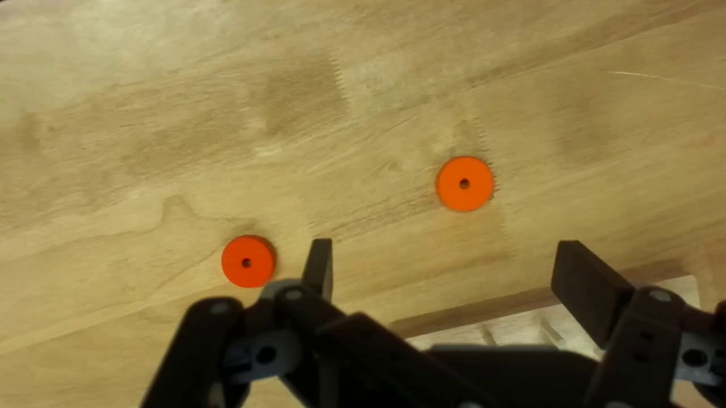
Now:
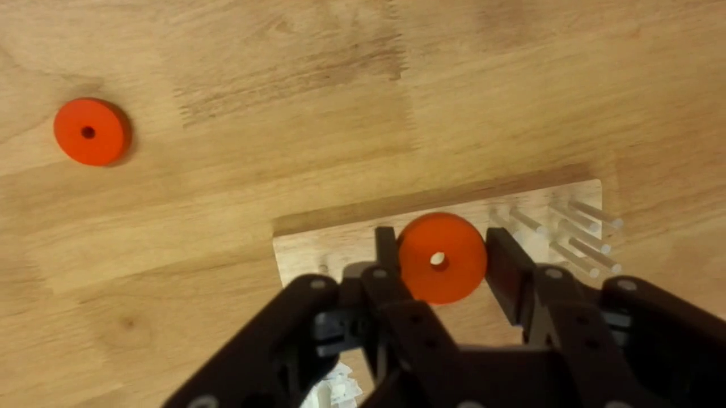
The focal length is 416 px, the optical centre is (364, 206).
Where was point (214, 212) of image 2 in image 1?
hidden
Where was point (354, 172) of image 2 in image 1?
[458, 279]
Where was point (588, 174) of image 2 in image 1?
[681, 269]
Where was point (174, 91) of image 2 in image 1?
[309, 224]
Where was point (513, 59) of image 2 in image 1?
[594, 174]
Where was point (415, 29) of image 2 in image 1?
[504, 157]
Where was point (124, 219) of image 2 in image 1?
hidden
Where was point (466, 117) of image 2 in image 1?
[555, 226]
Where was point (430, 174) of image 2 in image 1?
[526, 277]
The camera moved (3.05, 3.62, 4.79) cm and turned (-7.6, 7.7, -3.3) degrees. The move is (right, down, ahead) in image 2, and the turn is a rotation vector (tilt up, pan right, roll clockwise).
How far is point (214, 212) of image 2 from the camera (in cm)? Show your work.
Same point in image 1: hidden, so can't triangulate
Depth ≈ 25.7 cm
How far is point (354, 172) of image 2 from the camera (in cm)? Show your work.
Same point in image 1: (458, 279)
Lens distortion: small
Corrected for the turn = (458, 279) rotated by (7.6, -7.7, 3.3) degrees = (397, 226)
Parallax in y = 226 − 172 = 54 px
Pixels from centre = 226 − 206 = 20 px
Depth = (focal length × move down − pixels from centre × move ahead) / parallax = (416 × 3.62 − 20 × 4.79) / 54 = (1505.92 − 95.8) / 54 = 1410.12 / 54 = 26.1 cm
